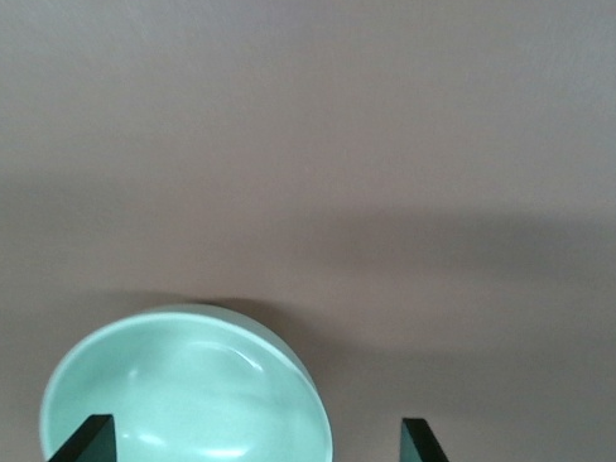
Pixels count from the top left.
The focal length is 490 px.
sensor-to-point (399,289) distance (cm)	25.6
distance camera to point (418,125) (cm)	23.7
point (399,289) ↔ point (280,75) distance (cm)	12.3
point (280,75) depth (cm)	23.2
